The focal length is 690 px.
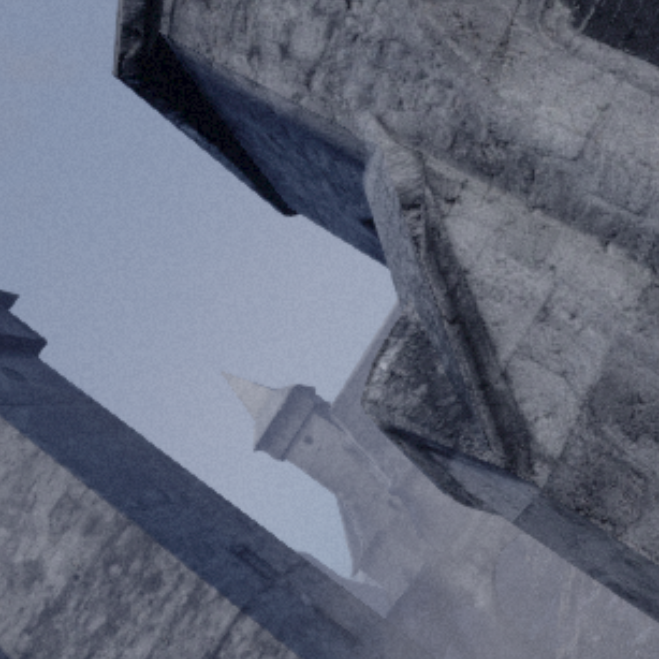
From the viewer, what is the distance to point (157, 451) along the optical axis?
1474cm

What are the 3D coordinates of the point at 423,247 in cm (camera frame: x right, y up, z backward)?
(43, 37, -296)

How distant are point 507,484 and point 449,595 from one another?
56.5 feet

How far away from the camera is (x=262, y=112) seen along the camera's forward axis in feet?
12.7

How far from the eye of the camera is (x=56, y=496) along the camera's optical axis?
11.7 metres

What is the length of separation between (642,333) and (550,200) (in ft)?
2.31

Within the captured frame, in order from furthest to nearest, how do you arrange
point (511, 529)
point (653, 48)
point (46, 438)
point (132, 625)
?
point (511, 529) → point (46, 438) → point (132, 625) → point (653, 48)

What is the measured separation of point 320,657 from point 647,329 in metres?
9.48

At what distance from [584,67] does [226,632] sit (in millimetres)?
10001

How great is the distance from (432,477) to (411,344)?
57 centimetres

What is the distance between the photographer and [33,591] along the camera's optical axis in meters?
11.6

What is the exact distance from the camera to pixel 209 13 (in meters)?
3.44

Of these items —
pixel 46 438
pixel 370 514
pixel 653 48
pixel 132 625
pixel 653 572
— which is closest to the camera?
pixel 653 572

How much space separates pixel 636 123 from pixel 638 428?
1271 millimetres

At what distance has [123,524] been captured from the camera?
1141 centimetres

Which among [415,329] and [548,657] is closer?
[415,329]

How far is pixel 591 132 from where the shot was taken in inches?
108

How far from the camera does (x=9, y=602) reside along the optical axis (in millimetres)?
11718

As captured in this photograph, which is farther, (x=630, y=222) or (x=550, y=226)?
(x=550, y=226)

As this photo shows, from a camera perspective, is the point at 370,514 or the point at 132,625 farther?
the point at 370,514

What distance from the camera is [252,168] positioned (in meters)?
5.36

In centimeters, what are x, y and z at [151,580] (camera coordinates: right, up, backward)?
(-252, -358, -1122)

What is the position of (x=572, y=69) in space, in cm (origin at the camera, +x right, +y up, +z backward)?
(110, 117, -285)
